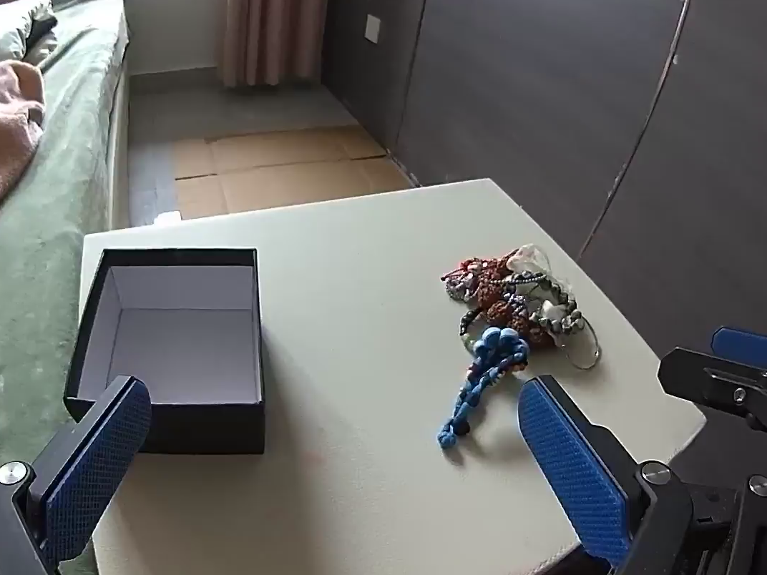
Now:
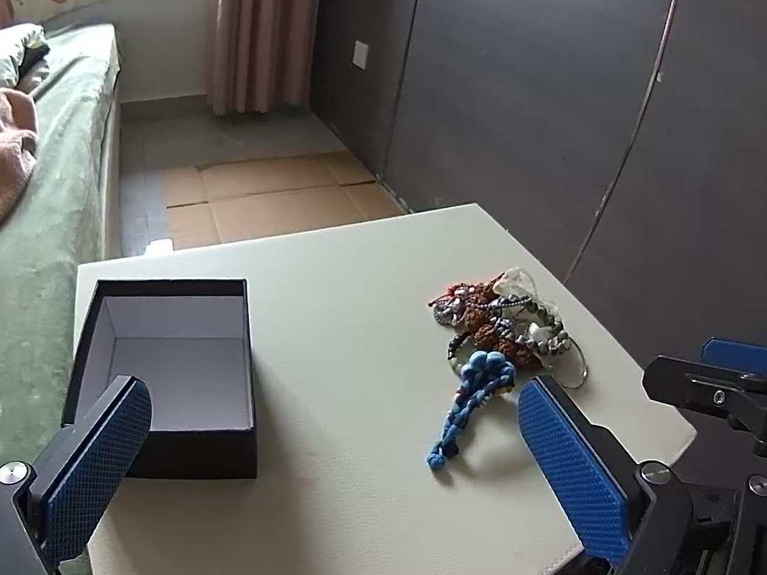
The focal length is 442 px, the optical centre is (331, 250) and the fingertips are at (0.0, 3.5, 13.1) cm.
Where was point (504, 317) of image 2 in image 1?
[517, 293]
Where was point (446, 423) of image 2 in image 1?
[458, 400]
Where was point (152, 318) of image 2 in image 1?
[159, 289]
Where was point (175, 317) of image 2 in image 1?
[183, 286]
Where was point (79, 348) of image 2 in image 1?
[83, 320]
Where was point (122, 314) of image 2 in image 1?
[129, 284]
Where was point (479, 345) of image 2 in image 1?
[492, 322]
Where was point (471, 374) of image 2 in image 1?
[484, 351]
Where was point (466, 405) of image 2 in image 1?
[478, 383]
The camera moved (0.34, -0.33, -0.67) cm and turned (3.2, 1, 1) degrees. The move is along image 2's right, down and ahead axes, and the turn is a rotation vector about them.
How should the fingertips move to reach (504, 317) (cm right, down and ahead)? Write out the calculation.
Match in image 1: (517, 293)
Lens distortion: small
Without the rotation = (517, 293) rotated by (-3.2, -1, -1) degrees = (510, 314)
Parallax in x = 510 - 504 = 6 px, too small to triangulate
Estimated depth: about 33.7 cm
Right of the camera: about 14.0 cm
Down from the camera: about 5.5 cm
Offset = (right, down, depth) - fingertips = (14.0, 5.5, 33.7) - (0.0, 3.5, 13.1) = (14.0, 2.0, 20.6) cm
Would the fingertips close on that exact spot? no
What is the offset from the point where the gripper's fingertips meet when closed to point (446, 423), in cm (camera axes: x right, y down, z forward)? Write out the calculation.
Match in image 1: (458, 400)
Lens distortion: too large to triangulate
Estimated depth: about 26.9 cm
Right of the camera: about 7.6 cm
Down from the camera: about 11.5 cm
Offset = (right, down, depth) - fingertips = (7.6, 11.5, 26.9) - (0.0, 3.5, 13.1) = (7.6, 8.0, 13.8) cm
Would the fingertips close on that exact spot? no
